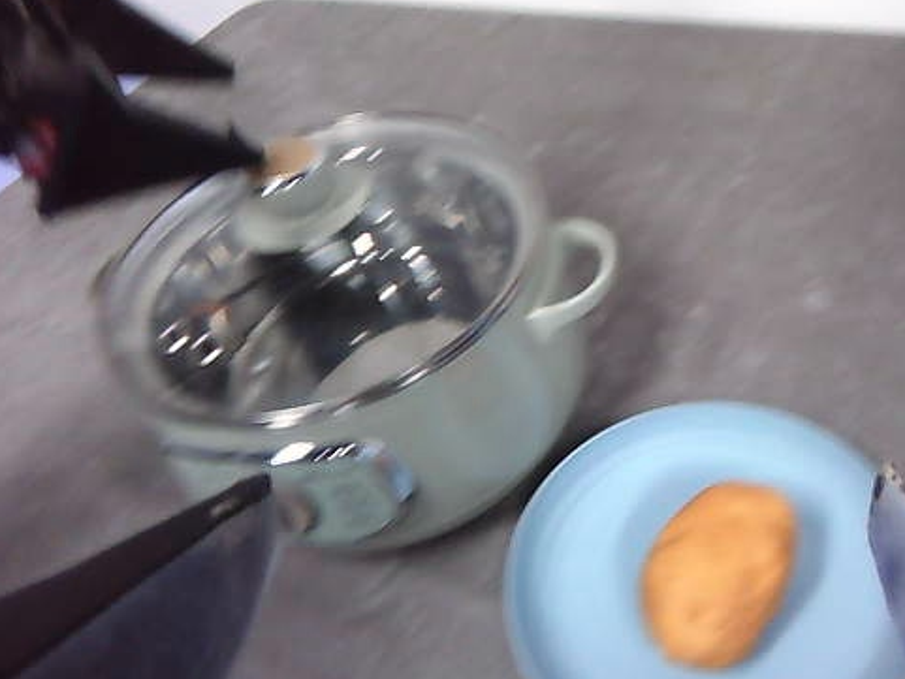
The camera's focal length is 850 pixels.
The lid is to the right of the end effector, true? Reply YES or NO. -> NO
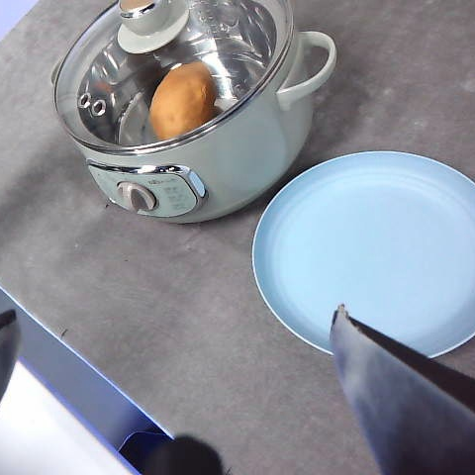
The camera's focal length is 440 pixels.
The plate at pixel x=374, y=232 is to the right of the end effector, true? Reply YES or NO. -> YES
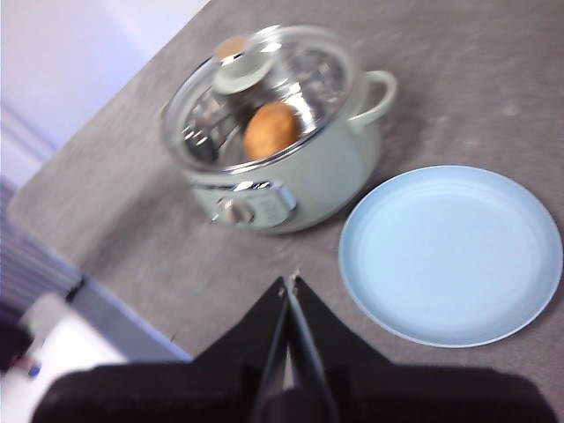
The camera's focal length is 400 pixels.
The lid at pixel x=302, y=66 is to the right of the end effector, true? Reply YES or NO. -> YES
